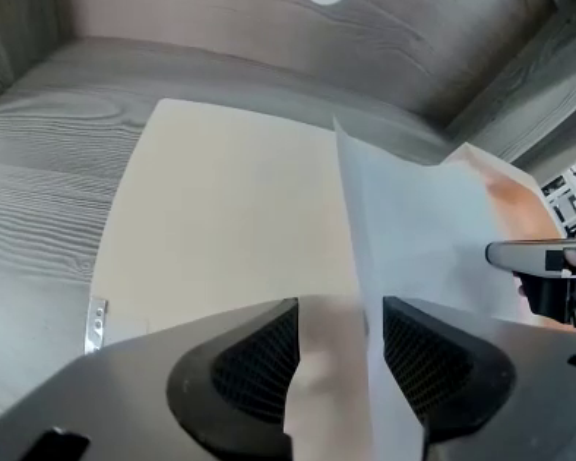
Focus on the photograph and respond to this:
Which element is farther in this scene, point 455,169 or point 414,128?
point 414,128

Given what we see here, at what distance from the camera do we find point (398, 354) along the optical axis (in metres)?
0.086

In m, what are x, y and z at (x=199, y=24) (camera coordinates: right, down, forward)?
(-0.112, -0.214, 0.179)

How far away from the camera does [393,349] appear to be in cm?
9.0

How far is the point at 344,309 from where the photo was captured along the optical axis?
14.3cm

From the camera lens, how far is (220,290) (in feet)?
0.418

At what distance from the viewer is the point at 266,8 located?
165mm

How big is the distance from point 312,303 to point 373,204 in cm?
7.7

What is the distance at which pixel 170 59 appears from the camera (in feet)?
0.609

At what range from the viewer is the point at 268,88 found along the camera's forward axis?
207mm

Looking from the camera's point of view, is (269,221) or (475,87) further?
(475,87)

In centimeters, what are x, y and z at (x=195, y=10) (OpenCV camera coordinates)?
(-11.5, -21.9, 16.4)

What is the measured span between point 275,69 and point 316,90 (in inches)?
2.22

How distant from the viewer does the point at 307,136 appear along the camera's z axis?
0.180 meters

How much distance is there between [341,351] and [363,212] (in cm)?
9.1

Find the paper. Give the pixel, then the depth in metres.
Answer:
(411, 239), 0.140 metres

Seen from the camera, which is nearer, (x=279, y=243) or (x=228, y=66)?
(x=279, y=243)

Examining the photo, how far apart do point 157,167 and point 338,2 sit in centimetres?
23.6
